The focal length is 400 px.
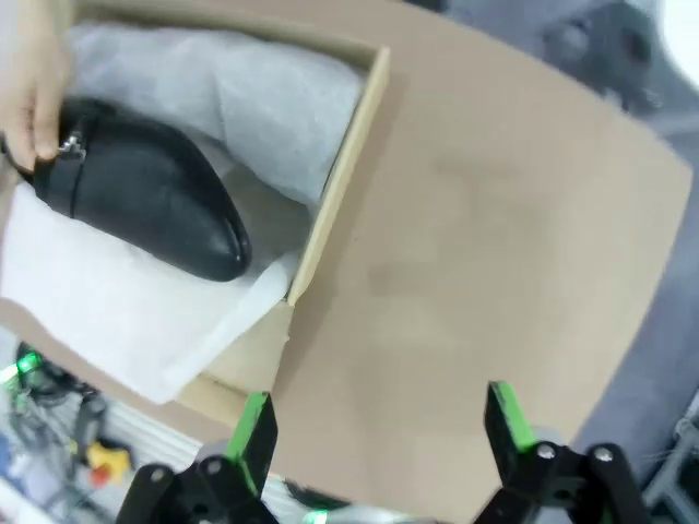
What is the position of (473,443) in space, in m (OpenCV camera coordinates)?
(0.161, 0.221, 0.460)

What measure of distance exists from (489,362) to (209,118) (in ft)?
1.265

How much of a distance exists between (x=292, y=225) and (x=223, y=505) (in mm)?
287

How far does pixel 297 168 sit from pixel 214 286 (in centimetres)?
11.4

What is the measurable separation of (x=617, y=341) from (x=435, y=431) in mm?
261

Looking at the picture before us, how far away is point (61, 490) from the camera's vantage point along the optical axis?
873 millimetres

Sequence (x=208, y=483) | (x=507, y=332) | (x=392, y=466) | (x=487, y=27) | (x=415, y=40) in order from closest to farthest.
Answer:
(x=208, y=483) → (x=415, y=40) → (x=507, y=332) → (x=392, y=466) → (x=487, y=27)

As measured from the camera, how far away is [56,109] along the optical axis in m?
0.220

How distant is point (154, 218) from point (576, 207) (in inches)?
16.16

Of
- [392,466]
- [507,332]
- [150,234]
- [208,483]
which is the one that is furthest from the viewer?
[392,466]

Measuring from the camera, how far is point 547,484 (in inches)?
3.16

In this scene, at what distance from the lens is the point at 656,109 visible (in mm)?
781

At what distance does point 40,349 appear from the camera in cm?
48.4

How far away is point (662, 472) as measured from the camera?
1.353 meters

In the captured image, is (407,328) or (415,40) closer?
(415,40)

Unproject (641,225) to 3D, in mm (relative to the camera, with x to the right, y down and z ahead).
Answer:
(352, -56, 380)

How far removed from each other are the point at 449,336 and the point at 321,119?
0.275m

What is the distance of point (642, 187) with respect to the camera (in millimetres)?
369

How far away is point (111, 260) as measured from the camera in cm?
30.2

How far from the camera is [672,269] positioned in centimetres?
123.7

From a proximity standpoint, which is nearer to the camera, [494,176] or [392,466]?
[494,176]

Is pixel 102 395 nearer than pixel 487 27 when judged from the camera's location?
Yes

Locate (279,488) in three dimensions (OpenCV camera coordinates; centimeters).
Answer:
(-12.7, 39.6, 64.2)
